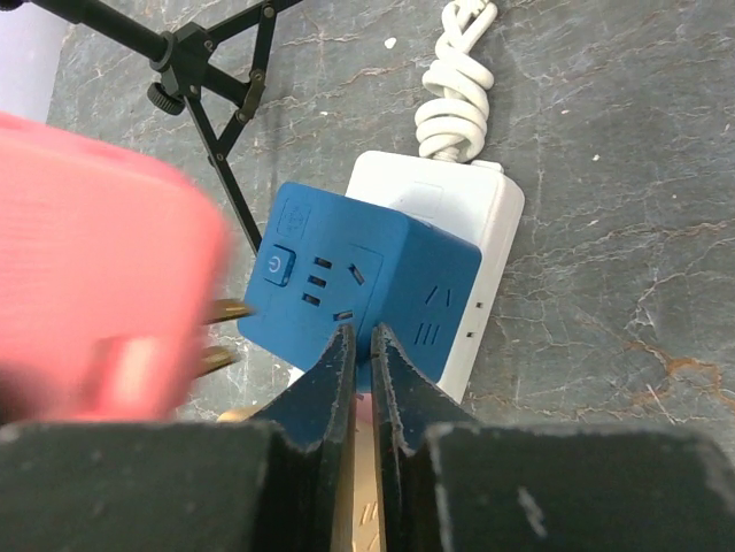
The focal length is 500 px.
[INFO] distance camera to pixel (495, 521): 31 mm
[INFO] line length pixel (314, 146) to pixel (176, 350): 241 mm
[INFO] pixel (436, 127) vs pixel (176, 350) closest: pixel (176, 350)
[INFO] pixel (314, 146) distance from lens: 300 mm
